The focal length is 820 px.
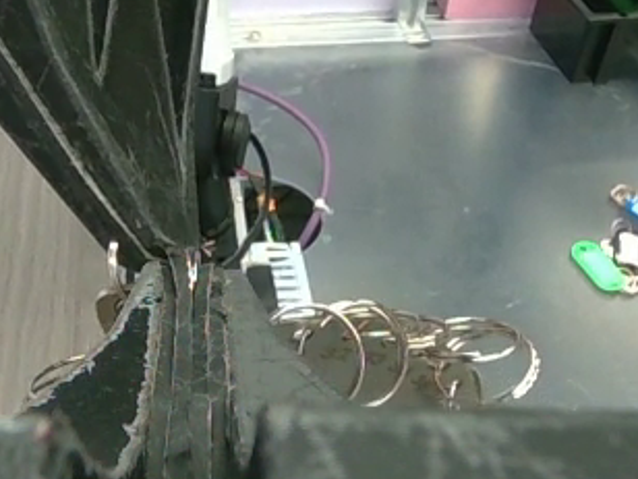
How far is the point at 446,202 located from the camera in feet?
2.261

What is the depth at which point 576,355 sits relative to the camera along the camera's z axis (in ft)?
1.932

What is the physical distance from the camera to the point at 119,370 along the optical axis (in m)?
0.090

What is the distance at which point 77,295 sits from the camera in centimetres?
58.2

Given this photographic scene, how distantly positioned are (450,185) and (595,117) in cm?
18.3

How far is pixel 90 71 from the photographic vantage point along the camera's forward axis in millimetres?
147

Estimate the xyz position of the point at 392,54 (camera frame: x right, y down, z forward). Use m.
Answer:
(0.074, -0.190, 0.840)

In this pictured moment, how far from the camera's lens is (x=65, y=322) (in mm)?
564

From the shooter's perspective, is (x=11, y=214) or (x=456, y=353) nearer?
(x=456, y=353)

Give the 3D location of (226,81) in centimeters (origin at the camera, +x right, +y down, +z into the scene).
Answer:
(-6.1, -10.4, 53.1)

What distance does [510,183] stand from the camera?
71.2 centimetres

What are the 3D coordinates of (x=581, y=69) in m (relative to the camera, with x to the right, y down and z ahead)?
(0.249, -0.165, 0.809)

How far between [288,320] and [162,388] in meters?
0.486

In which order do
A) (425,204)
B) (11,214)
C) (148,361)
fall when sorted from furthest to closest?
(425,204), (11,214), (148,361)

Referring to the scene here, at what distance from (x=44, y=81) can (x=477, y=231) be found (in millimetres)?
555

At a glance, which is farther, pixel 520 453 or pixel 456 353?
pixel 456 353

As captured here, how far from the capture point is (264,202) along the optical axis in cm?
64.9

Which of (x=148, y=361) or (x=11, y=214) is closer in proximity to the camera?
(x=148, y=361)

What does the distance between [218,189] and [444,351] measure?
192 millimetres

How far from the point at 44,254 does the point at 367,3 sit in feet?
1.505

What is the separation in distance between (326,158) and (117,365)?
0.630 meters

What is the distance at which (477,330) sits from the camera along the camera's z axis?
0.594m

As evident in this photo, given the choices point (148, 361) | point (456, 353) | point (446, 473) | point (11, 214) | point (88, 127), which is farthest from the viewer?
point (11, 214)
